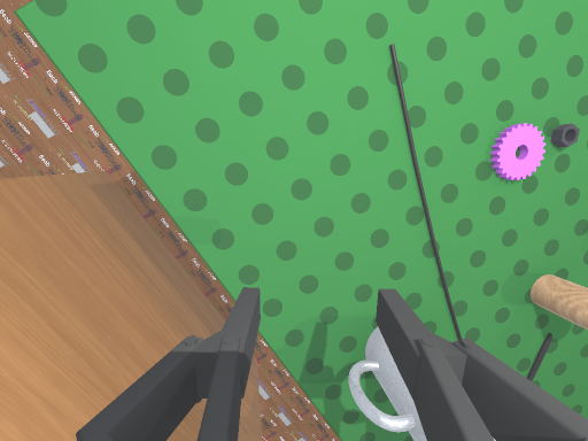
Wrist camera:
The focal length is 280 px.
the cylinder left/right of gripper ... right
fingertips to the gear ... 25.2 centimetres
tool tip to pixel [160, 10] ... 23.6 centimetres
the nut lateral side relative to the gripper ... right
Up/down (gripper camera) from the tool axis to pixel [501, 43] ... up
